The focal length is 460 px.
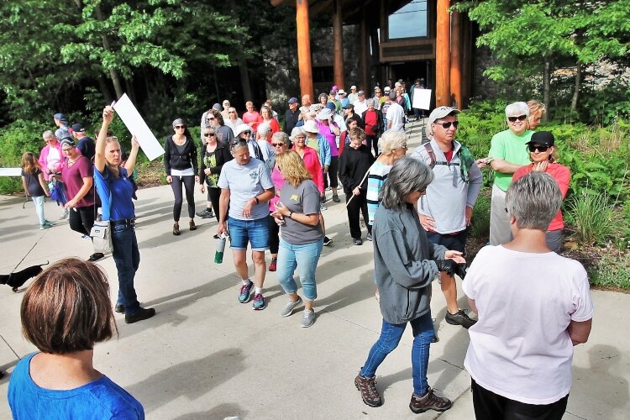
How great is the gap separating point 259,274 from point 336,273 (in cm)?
119

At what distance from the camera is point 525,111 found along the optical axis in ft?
12.6

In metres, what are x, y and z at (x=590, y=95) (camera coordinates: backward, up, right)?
(-10.03, 2.48, 5.98)

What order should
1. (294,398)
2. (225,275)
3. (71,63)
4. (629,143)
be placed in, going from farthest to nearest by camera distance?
(71,63) > (629,143) > (225,275) > (294,398)

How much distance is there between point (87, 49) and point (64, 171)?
29.2ft

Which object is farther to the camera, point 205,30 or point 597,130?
point 205,30

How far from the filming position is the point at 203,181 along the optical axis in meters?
7.02

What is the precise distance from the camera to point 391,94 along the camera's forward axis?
39.4 ft

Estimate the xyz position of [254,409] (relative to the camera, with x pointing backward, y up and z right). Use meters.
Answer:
(-3.18, -1.37, -0.41)

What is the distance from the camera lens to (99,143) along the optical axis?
3.93 meters

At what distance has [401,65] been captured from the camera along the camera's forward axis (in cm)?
2320

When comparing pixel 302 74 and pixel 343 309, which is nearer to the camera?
pixel 343 309

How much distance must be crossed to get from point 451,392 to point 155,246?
16.2 feet

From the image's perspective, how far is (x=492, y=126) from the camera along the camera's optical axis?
9.26 meters

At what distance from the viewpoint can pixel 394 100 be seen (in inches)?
492

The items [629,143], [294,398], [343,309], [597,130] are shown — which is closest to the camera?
[294,398]

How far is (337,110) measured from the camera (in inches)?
475

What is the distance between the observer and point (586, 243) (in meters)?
5.25

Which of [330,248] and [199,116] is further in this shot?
[199,116]

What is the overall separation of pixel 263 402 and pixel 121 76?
54.5 feet

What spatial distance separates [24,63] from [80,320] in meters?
15.8

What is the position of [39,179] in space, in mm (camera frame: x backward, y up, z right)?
(-7844, 519, -4659)

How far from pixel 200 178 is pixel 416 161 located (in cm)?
481
